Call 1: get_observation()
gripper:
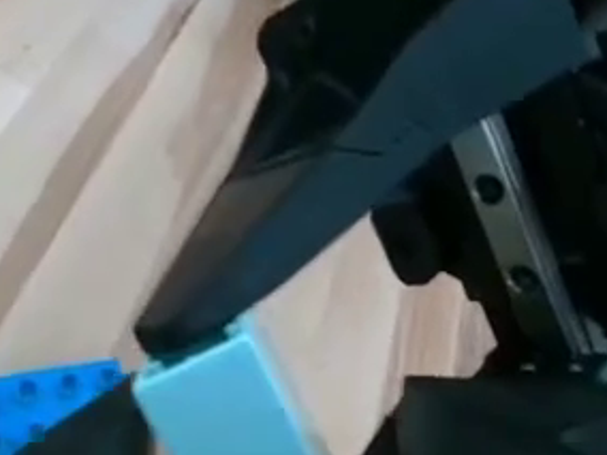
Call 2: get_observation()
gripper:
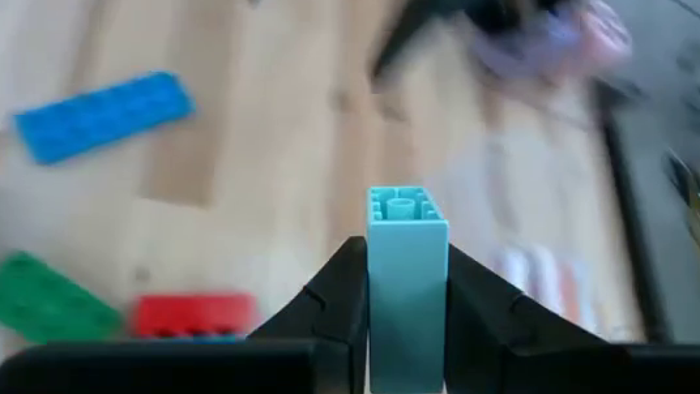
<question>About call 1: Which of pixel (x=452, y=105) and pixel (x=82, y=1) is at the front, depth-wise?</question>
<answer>pixel (x=452, y=105)</answer>
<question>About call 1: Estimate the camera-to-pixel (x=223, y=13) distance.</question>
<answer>42.6cm</answer>
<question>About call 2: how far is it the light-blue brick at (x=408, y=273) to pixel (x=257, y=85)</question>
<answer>28.7cm</answer>
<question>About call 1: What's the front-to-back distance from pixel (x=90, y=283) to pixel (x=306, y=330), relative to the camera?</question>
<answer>5.7cm</answer>
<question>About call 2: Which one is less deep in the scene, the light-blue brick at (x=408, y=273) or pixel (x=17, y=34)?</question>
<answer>the light-blue brick at (x=408, y=273)</answer>
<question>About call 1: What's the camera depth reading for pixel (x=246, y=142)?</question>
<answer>12.8cm</answer>
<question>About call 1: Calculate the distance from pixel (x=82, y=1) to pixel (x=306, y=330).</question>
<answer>20.8cm</answer>
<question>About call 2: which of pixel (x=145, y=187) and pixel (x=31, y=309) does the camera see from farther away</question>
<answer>pixel (x=145, y=187)</answer>
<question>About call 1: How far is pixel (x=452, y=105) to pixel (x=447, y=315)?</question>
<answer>31.4cm</answer>
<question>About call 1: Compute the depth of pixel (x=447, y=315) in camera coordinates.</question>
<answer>41.0cm</answer>
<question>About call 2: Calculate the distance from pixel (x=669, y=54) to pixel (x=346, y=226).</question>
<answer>386.7cm</answer>
